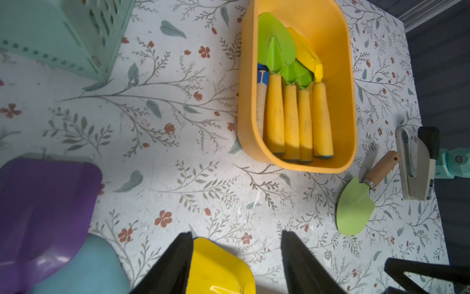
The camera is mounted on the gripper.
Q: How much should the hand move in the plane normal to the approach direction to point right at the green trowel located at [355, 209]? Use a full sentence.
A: The sideways and vertical offset from the gripper's axis to the green trowel located at [355, 209] is 20.9 centimeters to the right and 13.1 centimeters down.
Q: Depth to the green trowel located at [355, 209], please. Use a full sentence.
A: From the lens, the green trowel located at [355, 209] is about 28.4 centimeters away.
